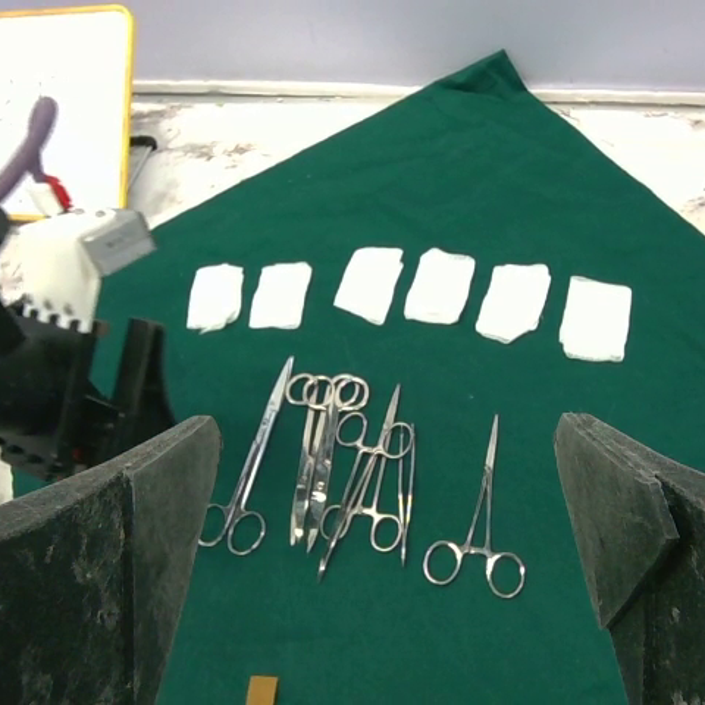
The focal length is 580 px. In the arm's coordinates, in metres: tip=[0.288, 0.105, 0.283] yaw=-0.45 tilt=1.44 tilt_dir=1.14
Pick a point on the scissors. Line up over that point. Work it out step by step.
Scissors: at (466, 550)
Where the gripper would land: (470, 598)
Gap right in the picture ≈ -0.001 m
Gap up in the picture ≈ 0.030 m
Picture right, in the arm's axes = (cos(yaw), sin(yaw)) = (cos(-0.45), sin(-0.45)) = (0.900, -0.435)
Picture up, in the arm's axes = (-sin(yaw), cos(yaw)) = (0.435, 0.900)
Move = gap right * picture right + gap up * picture up = -0.001 * (0.900, -0.435) + 0.030 * (0.435, 0.900) = (0.012, 0.027) m
Goal = tip + move = (0.288, 0.105) + (0.012, 0.027) = (0.300, 0.132) m
Length of the move = sqrt(0.012^2 + 0.027^2) = 0.030 m
Lined up before the move (within 0.02 m)? 0.030 >= 0.02, so no
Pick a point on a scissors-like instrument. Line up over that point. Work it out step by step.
Scissors-like instrument: at (323, 395)
Where the gripper would land: (470, 598)
Gap right in the picture ≈ -0.107 m
Gap up in the picture ≈ 0.156 m
Picture right, in the arm's axes = (cos(yaw), sin(yaw)) = (cos(-0.45), sin(-0.45)) = (0.900, -0.435)
Picture up, in the arm's axes = (-sin(yaw), cos(yaw)) = (0.435, 0.900)
Move = gap right * picture right + gap up * picture up = -0.107 * (0.900, -0.435) + 0.156 * (0.435, 0.900) = (-0.028, 0.187) m
Goal = tip + move = (0.288, 0.105) + (-0.028, 0.187) = (0.260, 0.292) m
Length of the move = sqrt((-0.028)^2 + 0.187^2) = 0.189 m
Lined up before the move (within 0.02 m)? 0.189 >= 0.02, so no
